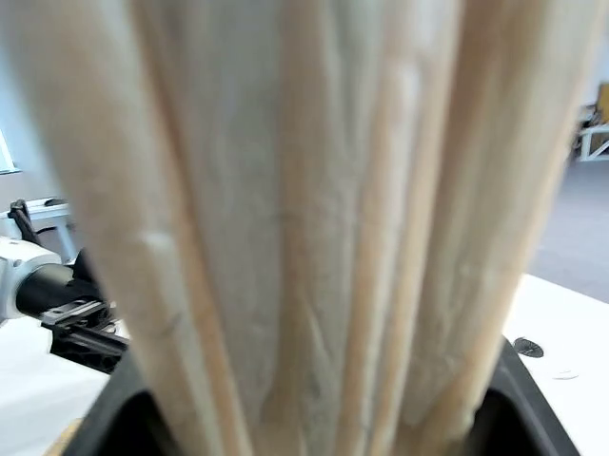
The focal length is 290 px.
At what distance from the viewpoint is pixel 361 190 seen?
1.80 inches

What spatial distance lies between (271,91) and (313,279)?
0.098 ft

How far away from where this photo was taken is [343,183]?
0.149ft

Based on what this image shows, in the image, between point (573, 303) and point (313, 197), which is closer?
point (313, 197)

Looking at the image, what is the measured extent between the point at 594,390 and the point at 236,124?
314 millimetres

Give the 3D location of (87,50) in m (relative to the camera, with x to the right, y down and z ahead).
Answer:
(-0.031, -0.026, 0.038)

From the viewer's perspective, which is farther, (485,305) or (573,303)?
(573,303)

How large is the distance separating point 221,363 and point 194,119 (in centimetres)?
4.2

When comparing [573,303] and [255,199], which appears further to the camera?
[573,303]

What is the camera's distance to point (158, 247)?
46mm

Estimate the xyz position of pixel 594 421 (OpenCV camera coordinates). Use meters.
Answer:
(0.193, 0.125, 0.194)

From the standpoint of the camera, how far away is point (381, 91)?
0.139ft

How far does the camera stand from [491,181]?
46mm

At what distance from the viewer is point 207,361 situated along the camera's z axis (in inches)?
2.10

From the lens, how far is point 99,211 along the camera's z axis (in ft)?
0.145

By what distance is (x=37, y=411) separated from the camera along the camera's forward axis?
262mm

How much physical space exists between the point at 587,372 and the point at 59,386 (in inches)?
19.21

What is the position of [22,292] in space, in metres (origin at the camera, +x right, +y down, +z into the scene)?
(-0.258, 0.045, 0.252)

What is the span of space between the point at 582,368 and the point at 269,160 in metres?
0.323

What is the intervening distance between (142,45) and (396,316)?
0.189 feet

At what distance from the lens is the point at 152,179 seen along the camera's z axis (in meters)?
0.044
